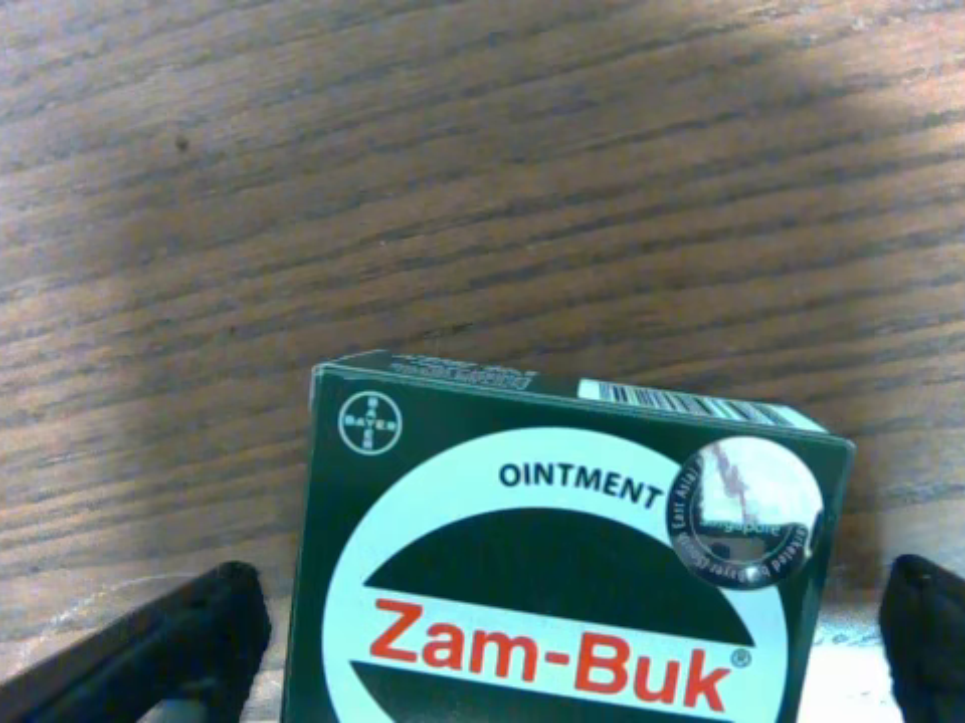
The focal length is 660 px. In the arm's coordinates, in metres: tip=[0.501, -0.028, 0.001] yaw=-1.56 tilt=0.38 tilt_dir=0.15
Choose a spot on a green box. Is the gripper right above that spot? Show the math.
Green box: at (563, 555)
Spot straight below the gripper: (551, 594)
Error right in the picture ≈ 0.003 m
Error up in the picture ≈ 0.013 m
Picture right, in the arm's axes = (cos(yaw), sin(yaw)) = (cos(-1.56), sin(-1.56)) = (0.011, -1.000)
Picture up, in the arm's axes = (-sin(yaw), cos(yaw)) = (1.000, 0.011)
Move = error right · picture right + error up · picture up = 0.003 · (0.011, -1.000) + 0.013 · (1.000, 0.011) = (0.013, -0.003) m
Target = tip + move = (0.501, -0.028) + (0.013, -0.003) = (0.514, -0.031) m
Distance to move = √(0.013² + (-0.003)²) = 0.013 m
Lined up (within 0.02 m)? 0.013 < 0.02, so yes
